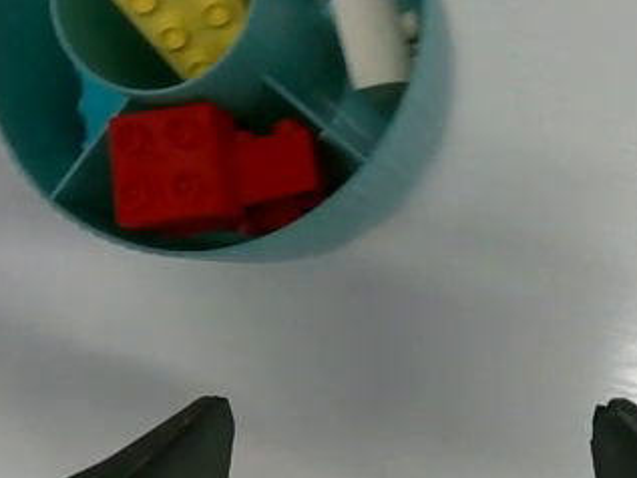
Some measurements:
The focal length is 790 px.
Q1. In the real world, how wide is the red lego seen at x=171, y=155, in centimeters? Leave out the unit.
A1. 3.6

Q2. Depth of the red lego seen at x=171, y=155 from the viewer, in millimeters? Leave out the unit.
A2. 227

